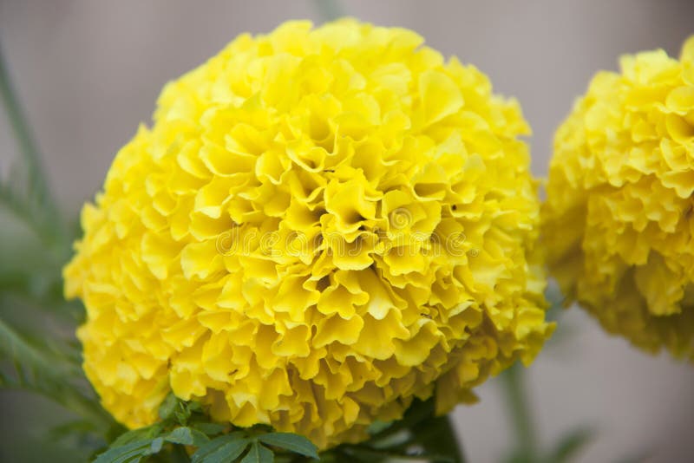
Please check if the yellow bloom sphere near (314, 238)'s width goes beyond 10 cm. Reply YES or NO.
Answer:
NO
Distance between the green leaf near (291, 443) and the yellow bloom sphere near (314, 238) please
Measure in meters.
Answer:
0.036 m
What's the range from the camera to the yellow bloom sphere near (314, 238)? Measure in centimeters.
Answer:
19.6 cm
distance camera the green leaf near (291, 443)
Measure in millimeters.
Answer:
189 mm
